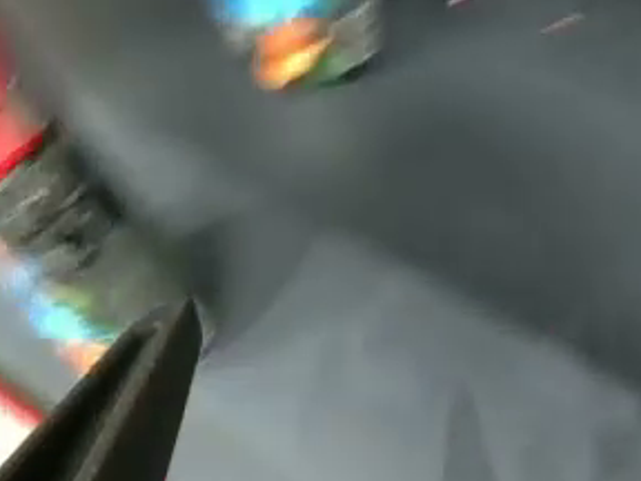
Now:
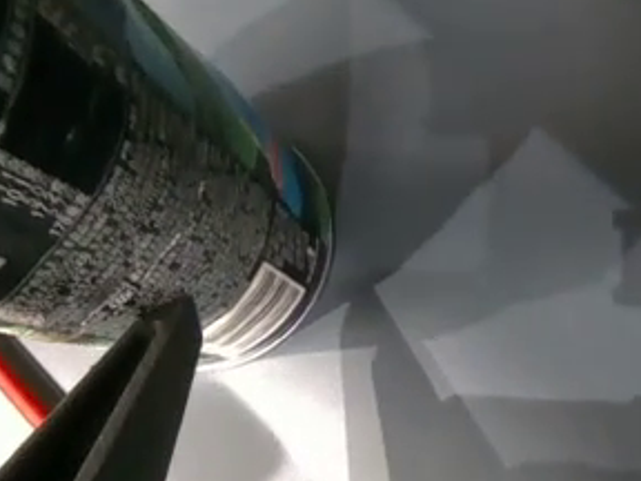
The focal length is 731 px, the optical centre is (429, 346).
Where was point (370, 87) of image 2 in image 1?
[224, 232]
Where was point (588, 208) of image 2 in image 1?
[353, 270]
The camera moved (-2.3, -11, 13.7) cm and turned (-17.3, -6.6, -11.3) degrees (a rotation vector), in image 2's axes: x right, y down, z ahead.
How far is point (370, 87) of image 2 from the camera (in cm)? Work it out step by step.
Same point in image 1: (224, 232)
Lens distortion: small
Corrected for the turn = (224, 232) rotated by (17.3, 6.6, 11.3) degrees = (347, -40)
Parallax in y = -40 - 87 = -127 px
Pixels from centre = -40 - 346 = -386 px
Depth = (focal length · move down - pixels from centre · move ahead) / parallax = (731 · (-11) - (-386) · 13.7) / (-127) = (-8041 - (-5288.2)) / (-127) = -2752.8 / (-127) = 21.7 cm
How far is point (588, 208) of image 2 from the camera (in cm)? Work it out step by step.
Same point in image 1: (353, 270)
Lens distortion: small
Corrected for the turn = (353, 270) rotated by (17.3, 6.6, 11.3) degrees = (475, 28)
Parallax in y = 28 - 208 = -180 px
Pixels from centre = 28 - 346 = -318 px
Depth = (focal length · move down - pixels from centre · move ahead) / parallax = (731 · (-11) - (-318) · 13.7) / (-180) = (-8041 - (-4356.6)) / (-180) = -3684.4 / (-180) = 20.5 cm
